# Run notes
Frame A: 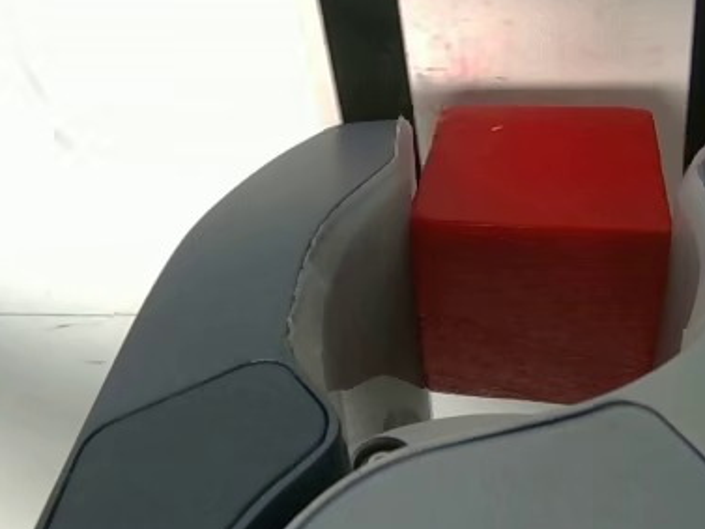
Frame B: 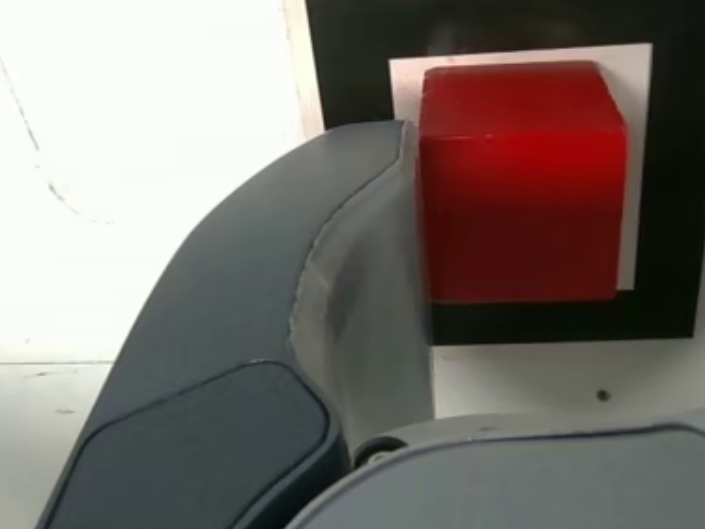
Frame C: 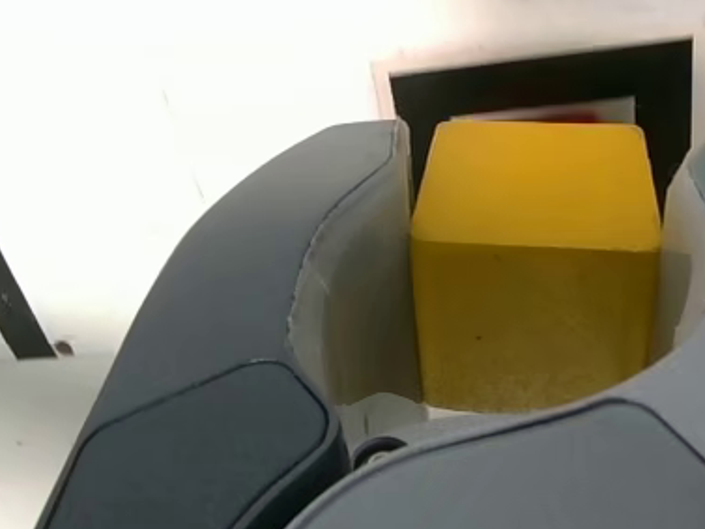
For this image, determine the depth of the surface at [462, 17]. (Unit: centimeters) 22.3
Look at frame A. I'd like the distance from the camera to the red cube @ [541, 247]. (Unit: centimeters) 11.2
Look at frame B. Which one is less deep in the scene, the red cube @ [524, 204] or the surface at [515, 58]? red cube @ [524, 204]
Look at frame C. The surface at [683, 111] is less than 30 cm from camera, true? Yes
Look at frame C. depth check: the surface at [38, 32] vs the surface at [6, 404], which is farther surface at [6, 404]
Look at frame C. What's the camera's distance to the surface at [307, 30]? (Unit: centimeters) 23.4
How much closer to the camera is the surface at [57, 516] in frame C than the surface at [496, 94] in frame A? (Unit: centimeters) 9.4
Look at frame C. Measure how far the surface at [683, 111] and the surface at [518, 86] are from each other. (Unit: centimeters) 5.5
